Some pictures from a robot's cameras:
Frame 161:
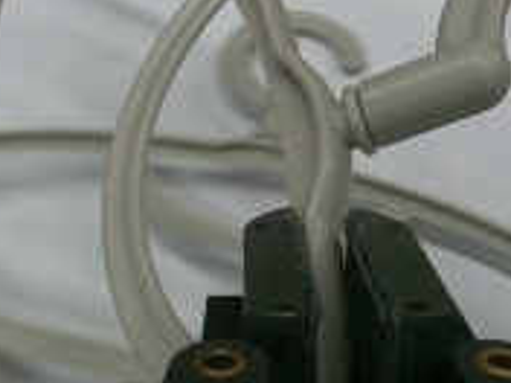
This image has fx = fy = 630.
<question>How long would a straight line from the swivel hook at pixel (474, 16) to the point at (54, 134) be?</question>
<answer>19.6 cm</answer>
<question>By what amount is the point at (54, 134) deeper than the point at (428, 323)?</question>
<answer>18.1 cm</answer>
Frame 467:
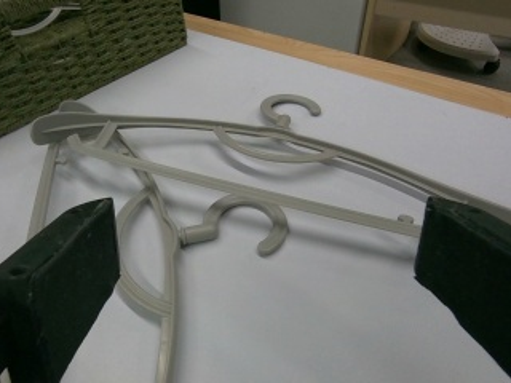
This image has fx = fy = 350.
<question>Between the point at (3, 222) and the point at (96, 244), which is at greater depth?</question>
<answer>the point at (3, 222)</answer>
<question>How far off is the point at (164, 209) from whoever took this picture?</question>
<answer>27.2 cm</answer>
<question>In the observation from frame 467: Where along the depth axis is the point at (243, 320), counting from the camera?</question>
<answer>21.6 cm</answer>
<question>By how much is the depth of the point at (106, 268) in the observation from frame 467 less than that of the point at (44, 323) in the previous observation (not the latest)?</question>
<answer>14.8 cm</answer>
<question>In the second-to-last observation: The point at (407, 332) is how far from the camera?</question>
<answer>7.1 cm</answer>
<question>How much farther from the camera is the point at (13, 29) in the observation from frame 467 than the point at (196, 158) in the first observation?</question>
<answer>6.3 cm</answer>
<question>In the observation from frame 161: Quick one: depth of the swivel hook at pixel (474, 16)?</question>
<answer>9.1 cm</answer>
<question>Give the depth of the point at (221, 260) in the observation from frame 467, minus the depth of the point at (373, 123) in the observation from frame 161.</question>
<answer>15.6 cm</answer>
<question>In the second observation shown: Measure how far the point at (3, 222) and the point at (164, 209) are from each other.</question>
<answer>13.7 cm</answer>
